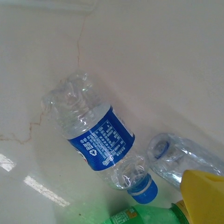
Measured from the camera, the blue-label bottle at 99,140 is 16cm away.
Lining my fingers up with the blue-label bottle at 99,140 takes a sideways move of 1cm to the right.
